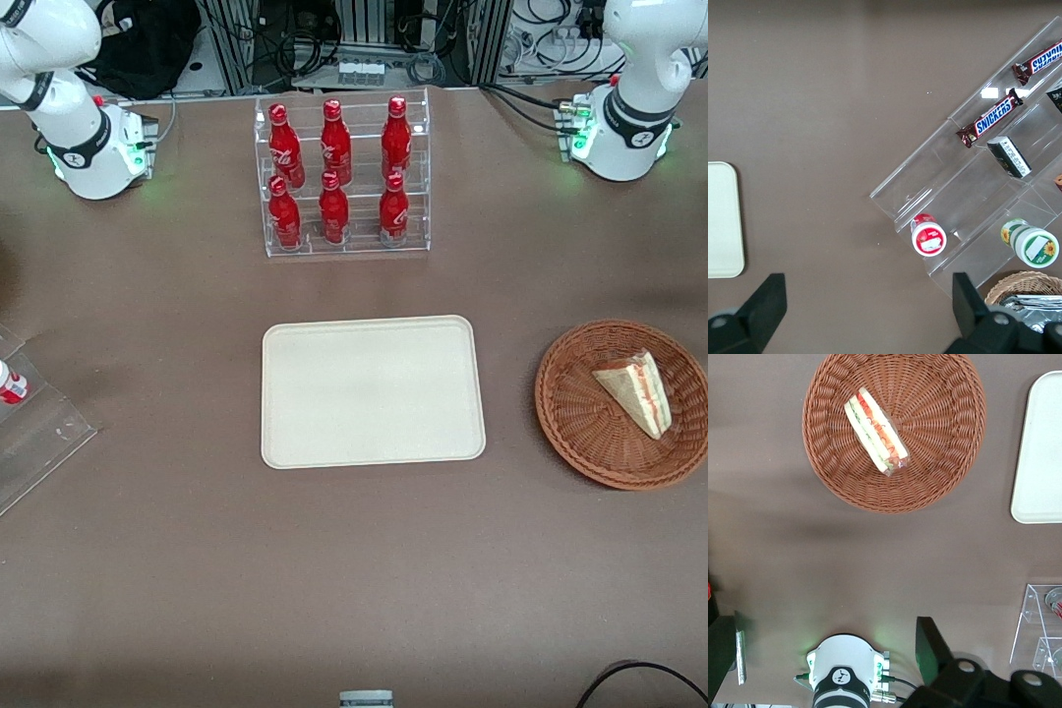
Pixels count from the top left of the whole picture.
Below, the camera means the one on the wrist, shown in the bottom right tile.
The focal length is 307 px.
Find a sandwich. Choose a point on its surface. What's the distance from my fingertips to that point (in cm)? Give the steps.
Where the fingertips would meet: at (828, 620), depth ≈ 16.3 cm
Sandwich: at (874, 430), depth ≈ 46.2 cm
Ahead = object depth − fingertip depth = 46.2 − 16.3 = 29.9 cm
Right of the fingertips ≈ 4.8 cm
Down from the fingertips ≈ -19.3 cm
Total distance = √(ahead² + right² + down²) = √(29.9² + 4.8² + (-19.3)²) = 35.9 cm
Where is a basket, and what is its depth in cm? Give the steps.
Location: (936, 423)
Opposite edges: (802, 421), (985, 421)
Size in pixels = 985 − 802 = 183 px
Actual size ≈ 28.9 cm
Depth = focal length × actual size ÷ size in pixels = 307 × 28.9 ÷ 183 = 48.5 cm
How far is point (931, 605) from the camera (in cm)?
68.6
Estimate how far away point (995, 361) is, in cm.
49.5
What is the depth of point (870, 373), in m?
0.500
